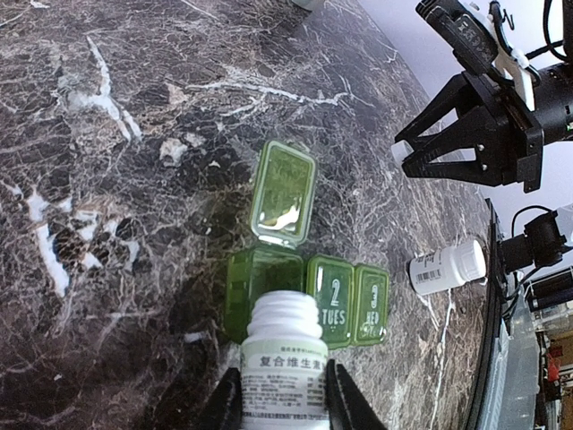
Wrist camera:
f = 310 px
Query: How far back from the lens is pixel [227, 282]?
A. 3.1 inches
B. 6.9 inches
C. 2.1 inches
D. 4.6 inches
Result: D. 4.6 inches
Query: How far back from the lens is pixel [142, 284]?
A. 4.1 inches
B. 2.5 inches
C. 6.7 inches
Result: A. 4.1 inches
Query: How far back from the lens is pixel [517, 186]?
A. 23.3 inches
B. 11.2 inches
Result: A. 23.3 inches
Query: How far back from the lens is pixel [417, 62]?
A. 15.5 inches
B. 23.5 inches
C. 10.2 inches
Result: B. 23.5 inches
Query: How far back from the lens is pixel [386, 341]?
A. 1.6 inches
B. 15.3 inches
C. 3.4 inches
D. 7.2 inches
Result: D. 7.2 inches
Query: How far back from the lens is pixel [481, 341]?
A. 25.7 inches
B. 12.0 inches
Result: B. 12.0 inches
